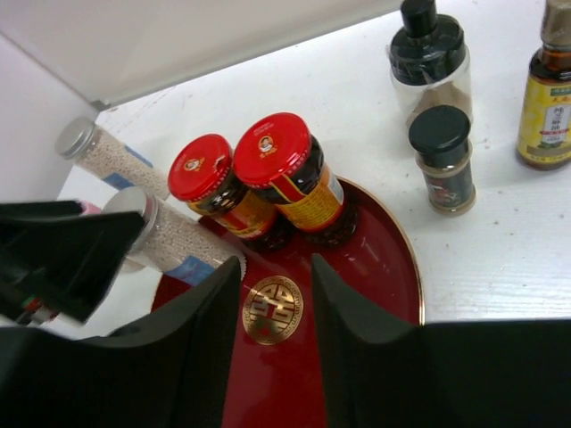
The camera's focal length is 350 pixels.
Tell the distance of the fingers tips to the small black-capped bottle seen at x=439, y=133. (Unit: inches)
It's 6.4 in.

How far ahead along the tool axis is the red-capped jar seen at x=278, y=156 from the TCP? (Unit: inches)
Approx. 4.6 in.

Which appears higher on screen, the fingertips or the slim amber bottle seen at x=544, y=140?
In the image, the slim amber bottle seen at x=544, y=140 appears higher than the fingertips.

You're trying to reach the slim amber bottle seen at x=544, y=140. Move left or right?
Right, that's it.

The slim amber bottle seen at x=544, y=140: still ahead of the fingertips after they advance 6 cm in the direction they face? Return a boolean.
True

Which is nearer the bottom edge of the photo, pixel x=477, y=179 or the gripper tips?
The gripper tips are closer to the bottom edge than pixel x=477, y=179.

